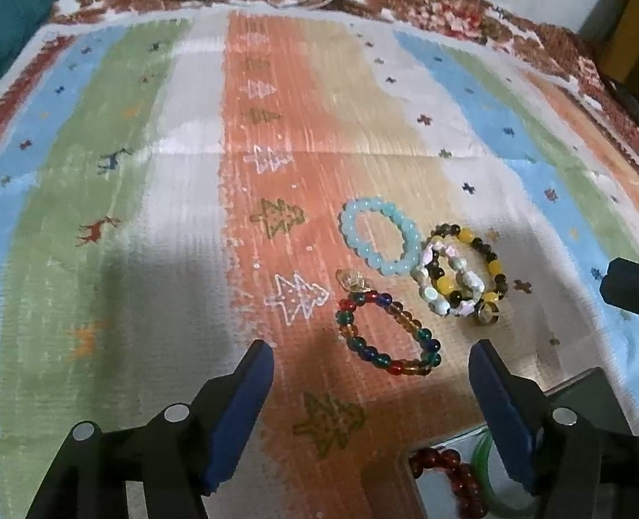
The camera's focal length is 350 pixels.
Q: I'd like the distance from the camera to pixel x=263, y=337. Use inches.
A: Close to 8.0 inches.
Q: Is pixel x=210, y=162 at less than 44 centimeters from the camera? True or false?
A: true
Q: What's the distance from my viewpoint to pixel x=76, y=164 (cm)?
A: The depth is 25.7 centimeters.
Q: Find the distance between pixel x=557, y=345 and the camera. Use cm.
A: I'd estimate 23.0 centimeters.
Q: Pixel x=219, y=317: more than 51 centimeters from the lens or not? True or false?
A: false
